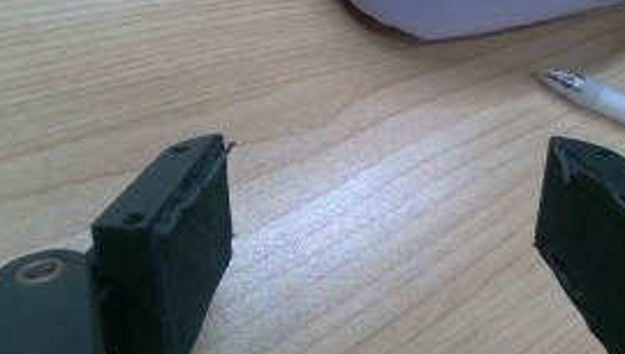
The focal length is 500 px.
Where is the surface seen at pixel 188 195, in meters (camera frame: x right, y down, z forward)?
(-0.020, 0.003, 0.083)

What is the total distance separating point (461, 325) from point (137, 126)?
103 mm

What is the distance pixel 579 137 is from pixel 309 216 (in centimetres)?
11.5

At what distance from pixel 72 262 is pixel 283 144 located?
8.3 centimetres

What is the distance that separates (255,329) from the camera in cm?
12.0

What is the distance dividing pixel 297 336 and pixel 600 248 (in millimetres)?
71

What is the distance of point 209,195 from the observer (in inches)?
3.54

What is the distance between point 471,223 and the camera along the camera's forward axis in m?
0.150

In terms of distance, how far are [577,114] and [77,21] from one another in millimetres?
178

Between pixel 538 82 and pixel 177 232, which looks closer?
pixel 177 232

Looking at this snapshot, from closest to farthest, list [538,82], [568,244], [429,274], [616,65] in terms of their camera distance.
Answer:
[568,244]
[429,274]
[538,82]
[616,65]

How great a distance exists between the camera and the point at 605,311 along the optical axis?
78 millimetres

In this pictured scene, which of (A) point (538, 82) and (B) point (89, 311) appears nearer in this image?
(B) point (89, 311)

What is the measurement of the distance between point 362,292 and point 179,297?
0.063 meters

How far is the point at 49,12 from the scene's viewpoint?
0.503 ft

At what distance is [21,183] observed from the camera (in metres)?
0.125

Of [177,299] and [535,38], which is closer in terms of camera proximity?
[177,299]

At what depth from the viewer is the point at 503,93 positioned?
185mm

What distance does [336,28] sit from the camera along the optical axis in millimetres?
181

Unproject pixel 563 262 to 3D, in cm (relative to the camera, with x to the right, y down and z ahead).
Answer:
(4.7, 1.6, 9.1)

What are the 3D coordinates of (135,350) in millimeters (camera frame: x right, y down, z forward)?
(-26, 25, 76)

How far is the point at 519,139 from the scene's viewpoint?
0.570 feet

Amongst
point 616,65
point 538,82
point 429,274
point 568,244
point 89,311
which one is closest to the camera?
point 89,311
